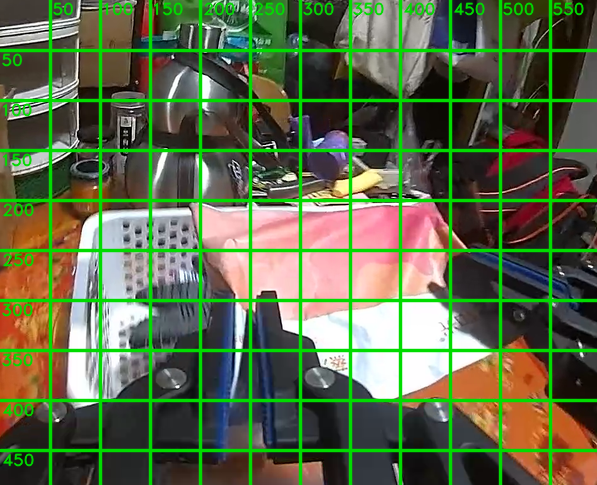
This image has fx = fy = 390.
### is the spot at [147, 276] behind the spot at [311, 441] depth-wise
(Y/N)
Y

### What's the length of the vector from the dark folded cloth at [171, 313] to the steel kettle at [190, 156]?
approximately 19.9 cm

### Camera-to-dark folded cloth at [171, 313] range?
approximately 30.4 cm

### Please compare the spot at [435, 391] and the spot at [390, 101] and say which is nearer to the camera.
the spot at [435, 391]

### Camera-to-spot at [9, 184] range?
approximately 39.6 cm

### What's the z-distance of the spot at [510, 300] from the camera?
approximately 13.3 cm

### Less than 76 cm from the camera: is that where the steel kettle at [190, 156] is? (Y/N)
Y

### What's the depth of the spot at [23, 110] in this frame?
approximately 39.8 cm

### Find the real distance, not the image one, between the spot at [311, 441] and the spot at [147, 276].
approximately 34.0 cm

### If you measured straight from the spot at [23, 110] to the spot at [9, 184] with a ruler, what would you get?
approximately 10.4 cm

